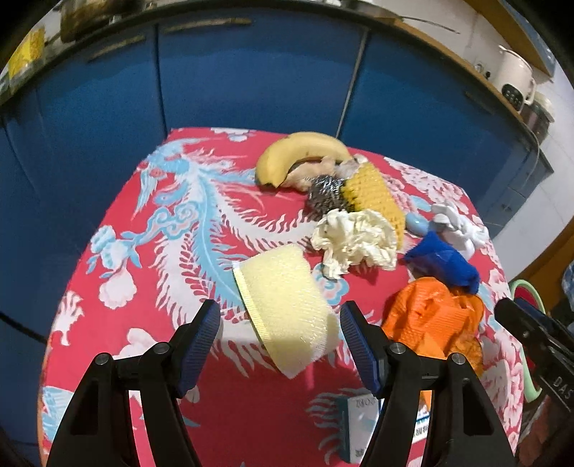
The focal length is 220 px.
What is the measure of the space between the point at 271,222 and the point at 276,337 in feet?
0.369

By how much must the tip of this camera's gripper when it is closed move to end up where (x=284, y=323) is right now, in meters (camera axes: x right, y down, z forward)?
(0.002, 0.015, 0.005)

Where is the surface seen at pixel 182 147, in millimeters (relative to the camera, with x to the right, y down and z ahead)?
(-147, -146, 280)

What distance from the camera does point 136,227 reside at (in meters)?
0.188

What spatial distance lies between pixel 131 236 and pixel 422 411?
29.0cm

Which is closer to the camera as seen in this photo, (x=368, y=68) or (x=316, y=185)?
(x=316, y=185)

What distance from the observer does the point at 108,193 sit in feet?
1.568

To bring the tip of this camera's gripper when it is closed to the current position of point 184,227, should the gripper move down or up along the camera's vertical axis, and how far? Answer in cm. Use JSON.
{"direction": "up", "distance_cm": 5.2}

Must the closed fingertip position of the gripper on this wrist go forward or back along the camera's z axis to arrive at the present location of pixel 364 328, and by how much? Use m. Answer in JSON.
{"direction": "back", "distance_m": 0.041}

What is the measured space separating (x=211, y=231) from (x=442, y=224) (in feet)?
0.819

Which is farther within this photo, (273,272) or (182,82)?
(182,82)

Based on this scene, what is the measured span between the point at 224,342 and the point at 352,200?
6.08 inches

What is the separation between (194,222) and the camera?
0.653 feet

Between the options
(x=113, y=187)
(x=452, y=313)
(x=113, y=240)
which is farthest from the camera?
(x=113, y=187)

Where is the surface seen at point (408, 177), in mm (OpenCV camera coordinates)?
(204, -110, 306)

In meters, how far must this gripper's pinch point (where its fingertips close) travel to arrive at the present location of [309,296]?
0.025

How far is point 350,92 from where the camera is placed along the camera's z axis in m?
0.361

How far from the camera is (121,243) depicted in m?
0.174

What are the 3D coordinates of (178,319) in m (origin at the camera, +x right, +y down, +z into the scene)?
(-0.076, 0.055, 0.145)

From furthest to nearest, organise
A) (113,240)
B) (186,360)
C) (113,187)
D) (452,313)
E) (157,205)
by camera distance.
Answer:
(113,187)
(157,205)
(113,240)
(452,313)
(186,360)

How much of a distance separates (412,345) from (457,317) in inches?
1.99

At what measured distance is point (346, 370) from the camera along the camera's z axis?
5.41 inches

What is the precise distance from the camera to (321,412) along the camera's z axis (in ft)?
0.386

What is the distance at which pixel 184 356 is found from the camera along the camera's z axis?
0.071m

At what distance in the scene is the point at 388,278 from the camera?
188 millimetres

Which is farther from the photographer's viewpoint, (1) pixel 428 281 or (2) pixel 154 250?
(2) pixel 154 250

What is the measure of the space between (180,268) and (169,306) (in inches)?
1.35
